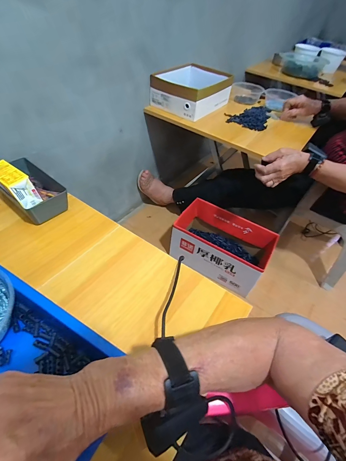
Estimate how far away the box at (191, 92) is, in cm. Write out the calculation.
Edges: (149, 92), (230, 92)
True span ≈ 33.2 cm
Apparent span = 230 − 149 = 81 px
Focal length ≈ 240 px
Depth = focal length × true span ÷ apparent span = 240 × 33.2 ÷ 81 = 98.4 cm
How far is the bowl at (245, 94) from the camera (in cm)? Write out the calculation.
Edges: (230, 91), (264, 91)
True span ≈ 15.7 cm
Apparent span = 264 − 230 = 34 px
Depth = focal length × true span ÷ apparent span = 240 × 15.7 ÷ 34 = 110.8 cm
